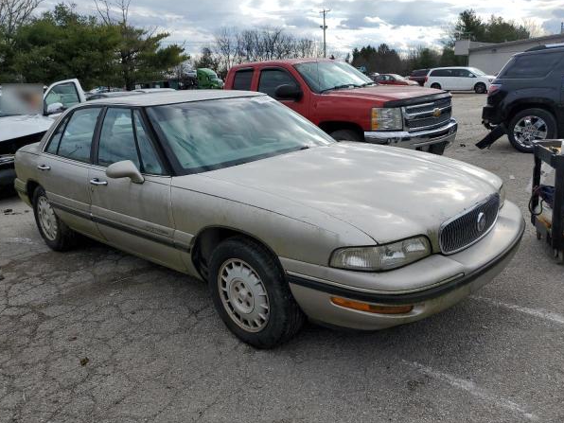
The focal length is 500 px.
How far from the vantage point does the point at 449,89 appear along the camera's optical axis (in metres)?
33.6

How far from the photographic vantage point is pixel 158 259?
149 inches

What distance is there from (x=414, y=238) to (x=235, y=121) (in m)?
1.89

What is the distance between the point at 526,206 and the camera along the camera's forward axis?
579cm

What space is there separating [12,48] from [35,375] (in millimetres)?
24024

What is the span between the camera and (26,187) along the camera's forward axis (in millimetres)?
5297

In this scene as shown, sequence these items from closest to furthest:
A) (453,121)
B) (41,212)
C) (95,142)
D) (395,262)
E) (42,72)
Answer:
(395,262), (95,142), (41,212), (453,121), (42,72)

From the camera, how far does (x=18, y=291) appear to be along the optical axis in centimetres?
428

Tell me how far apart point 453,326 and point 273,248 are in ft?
4.38

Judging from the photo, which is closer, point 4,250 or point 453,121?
point 4,250

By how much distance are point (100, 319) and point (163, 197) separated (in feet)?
3.48

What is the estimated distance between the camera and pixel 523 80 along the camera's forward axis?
28.9ft

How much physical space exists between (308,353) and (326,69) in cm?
599

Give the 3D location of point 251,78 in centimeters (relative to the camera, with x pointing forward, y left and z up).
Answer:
(827, 51, 219)

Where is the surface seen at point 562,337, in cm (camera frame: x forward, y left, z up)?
(304, -167, -75)

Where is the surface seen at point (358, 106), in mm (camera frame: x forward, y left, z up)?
(6991, -1053, 1454)

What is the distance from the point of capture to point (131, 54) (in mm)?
30704

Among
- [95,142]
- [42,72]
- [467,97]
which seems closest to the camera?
[95,142]

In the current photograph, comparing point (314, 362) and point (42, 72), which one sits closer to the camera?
point (314, 362)

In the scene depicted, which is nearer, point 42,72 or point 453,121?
point 453,121

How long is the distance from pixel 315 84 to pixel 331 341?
17.3 feet

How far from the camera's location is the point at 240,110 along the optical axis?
13.6ft

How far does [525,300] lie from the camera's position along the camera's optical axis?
3.55 meters
